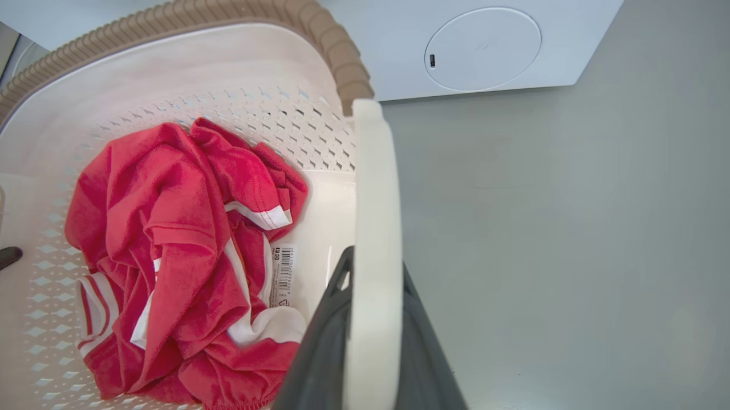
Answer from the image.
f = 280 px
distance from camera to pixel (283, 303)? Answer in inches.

Somewhere near 9.5in.

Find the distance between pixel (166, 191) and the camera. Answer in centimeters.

17.6cm.

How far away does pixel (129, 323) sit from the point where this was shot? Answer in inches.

7.2in.

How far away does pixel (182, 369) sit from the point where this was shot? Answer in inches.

Roughly 7.6in from the viewpoint.

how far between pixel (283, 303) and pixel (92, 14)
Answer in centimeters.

Best guess: 26.1cm.

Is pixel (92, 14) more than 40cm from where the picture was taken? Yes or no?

No.

